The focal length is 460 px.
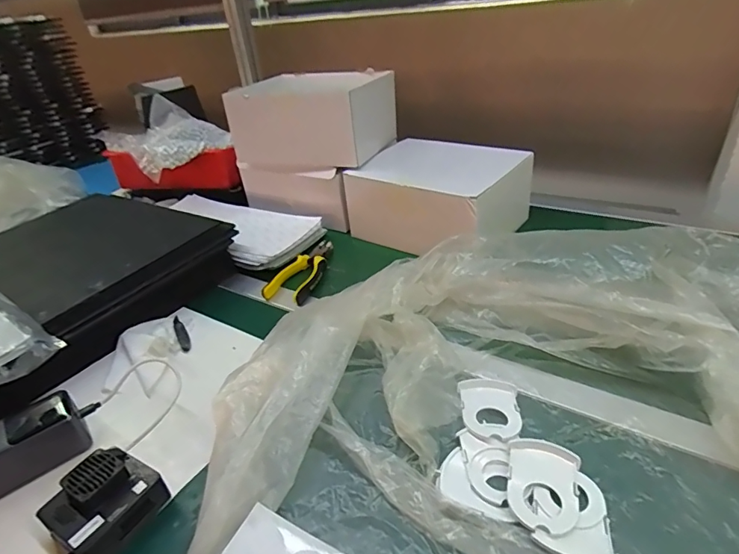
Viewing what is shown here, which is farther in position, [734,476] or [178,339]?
[178,339]

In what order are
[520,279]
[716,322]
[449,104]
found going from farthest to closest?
[449,104] → [520,279] → [716,322]

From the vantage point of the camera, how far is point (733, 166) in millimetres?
944

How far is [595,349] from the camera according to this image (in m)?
0.500

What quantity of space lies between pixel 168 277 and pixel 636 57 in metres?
1.471

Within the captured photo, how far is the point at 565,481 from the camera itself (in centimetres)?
38.8

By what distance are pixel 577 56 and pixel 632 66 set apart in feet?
0.540

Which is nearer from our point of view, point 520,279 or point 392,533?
point 392,533

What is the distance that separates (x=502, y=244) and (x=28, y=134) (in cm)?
131.7

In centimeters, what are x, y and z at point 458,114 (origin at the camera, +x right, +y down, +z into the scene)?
(35.3, -64.7, 184.8)

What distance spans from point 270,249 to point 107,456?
0.379 meters

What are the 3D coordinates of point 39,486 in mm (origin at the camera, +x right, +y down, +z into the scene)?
(-321, 203, 445)

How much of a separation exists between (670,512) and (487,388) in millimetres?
175

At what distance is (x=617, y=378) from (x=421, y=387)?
0.205 m

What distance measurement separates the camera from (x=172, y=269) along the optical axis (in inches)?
25.10

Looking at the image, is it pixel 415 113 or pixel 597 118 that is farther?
pixel 415 113

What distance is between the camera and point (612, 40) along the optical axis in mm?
1398

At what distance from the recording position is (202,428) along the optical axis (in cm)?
50.6

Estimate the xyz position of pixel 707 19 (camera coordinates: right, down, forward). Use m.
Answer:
(0.909, -0.693, 1.261)

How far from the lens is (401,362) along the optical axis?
500mm

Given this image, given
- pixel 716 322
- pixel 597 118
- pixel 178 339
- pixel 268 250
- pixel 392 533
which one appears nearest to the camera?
pixel 392 533

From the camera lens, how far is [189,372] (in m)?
0.564

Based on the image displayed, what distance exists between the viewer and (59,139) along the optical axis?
130.1 cm
